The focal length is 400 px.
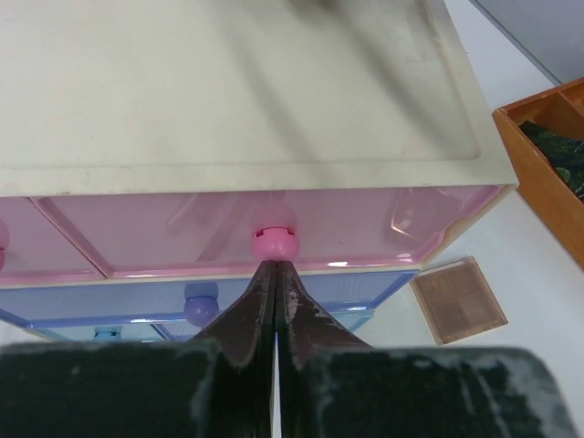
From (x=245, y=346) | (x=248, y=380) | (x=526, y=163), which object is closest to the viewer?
(x=248, y=380)

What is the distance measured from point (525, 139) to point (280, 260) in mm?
361

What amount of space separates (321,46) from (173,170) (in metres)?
0.08

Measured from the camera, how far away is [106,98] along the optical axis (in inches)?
5.14

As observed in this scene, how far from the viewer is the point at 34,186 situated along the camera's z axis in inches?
4.45

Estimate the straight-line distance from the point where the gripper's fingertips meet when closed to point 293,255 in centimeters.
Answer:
0.8

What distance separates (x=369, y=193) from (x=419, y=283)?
0.26 meters

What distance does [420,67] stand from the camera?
15.1 cm

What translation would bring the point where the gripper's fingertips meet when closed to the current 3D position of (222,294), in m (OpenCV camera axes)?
(-0.033, 0.022, 0.066)

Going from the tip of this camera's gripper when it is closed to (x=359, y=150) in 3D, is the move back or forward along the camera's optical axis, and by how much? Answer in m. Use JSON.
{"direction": "back", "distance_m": 0.019}

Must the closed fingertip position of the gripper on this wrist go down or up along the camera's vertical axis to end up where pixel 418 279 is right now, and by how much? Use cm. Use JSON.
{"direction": "down", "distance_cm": 3.7}

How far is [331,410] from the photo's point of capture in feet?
0.10

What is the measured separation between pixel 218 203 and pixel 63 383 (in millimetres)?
98

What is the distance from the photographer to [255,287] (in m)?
0.11

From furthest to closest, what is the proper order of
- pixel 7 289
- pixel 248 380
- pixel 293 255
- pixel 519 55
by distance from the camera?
pixel 519 55 → pixel 7 289 → pixel 293 255 → pixel 248 380

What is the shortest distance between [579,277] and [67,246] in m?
0.44

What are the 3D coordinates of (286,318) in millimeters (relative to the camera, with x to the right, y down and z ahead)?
(-1, 23, 90)

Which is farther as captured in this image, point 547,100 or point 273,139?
point 547,100

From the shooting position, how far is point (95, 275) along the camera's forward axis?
6.82 inches

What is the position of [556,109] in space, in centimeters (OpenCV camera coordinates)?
(29.6, -12.3, 44.6)

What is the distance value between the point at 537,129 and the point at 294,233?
0.42m

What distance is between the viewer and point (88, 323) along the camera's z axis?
0.24 m

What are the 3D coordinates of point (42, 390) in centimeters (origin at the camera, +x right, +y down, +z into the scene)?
(-2.0, 1.4, 3.1)

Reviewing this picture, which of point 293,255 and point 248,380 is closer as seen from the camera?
point 248,380

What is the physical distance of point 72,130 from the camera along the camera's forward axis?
4.85 inches

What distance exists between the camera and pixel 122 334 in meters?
0.28

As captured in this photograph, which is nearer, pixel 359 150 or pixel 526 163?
pixel 359 150
